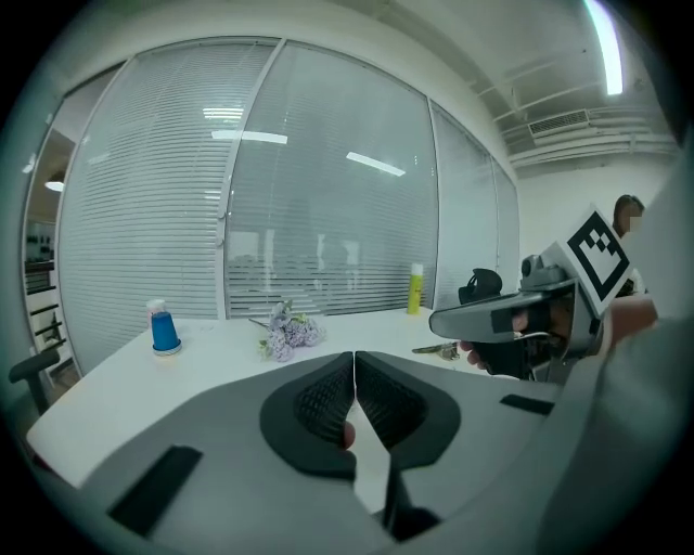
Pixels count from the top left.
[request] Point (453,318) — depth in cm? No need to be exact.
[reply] 13 cm
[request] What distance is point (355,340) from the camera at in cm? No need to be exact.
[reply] 46 cm
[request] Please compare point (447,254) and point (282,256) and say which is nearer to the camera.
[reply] Point (282,256)
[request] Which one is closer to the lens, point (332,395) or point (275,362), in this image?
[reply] Point (332,395)
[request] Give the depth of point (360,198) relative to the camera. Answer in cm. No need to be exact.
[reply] 69 cm
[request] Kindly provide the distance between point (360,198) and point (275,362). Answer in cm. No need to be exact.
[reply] 69 cm
